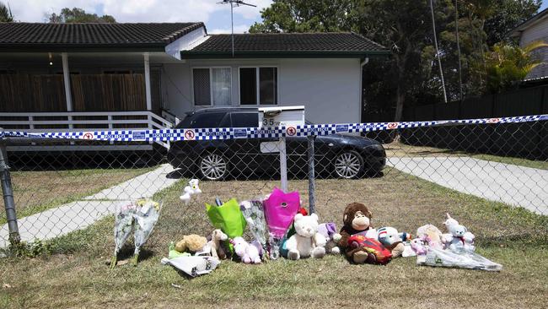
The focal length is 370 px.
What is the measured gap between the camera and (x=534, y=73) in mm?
18906

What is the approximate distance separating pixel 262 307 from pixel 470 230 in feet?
9.49

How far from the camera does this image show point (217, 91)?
13133 millimetres

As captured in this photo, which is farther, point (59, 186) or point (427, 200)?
point (59, 186)

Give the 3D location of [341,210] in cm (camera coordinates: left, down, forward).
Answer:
(-95, 79, 525)

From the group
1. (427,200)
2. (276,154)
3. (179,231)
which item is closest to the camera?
(179,231)

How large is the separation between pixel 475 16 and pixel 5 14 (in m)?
28.9

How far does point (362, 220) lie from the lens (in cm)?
363

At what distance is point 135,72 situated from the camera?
12.8 meters

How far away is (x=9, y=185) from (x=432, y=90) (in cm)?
2743

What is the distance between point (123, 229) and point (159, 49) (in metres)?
7.87

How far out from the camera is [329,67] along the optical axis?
12984mm

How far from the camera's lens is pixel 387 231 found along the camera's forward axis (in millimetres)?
3639

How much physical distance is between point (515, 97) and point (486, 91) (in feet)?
10.9

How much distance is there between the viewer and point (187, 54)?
40.3ft

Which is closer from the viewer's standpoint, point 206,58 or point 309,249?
point 309,249

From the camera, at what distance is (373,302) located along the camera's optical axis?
109 inches

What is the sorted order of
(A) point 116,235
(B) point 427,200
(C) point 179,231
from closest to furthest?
(A) point 116,235, (C) point 179,231, (B) point 427,200

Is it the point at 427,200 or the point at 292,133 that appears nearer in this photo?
the point at 292,133

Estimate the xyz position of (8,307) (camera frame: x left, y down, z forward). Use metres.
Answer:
(1.99, 1.15, 2.79)

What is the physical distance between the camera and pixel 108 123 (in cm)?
1079

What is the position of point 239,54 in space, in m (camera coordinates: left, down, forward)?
(1.15, -3.28, 12.20)

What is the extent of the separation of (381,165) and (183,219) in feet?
15.0
